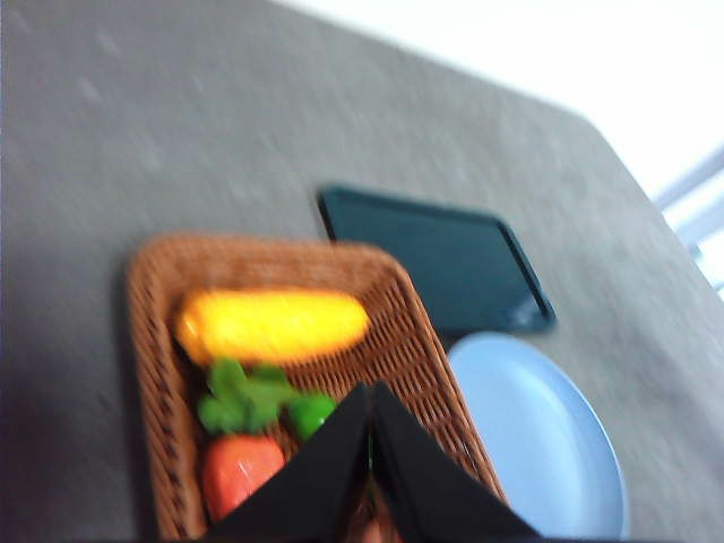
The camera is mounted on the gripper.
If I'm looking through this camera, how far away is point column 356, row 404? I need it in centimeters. 11.2 centimeters.
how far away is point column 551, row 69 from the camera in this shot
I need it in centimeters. 100.1 centimeters.
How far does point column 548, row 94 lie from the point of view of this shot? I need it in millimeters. 1056 millimeters.
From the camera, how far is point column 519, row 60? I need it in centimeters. 95.1 centimeters.
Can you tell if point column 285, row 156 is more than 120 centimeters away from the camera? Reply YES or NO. NO.
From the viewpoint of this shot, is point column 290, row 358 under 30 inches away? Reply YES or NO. YES.
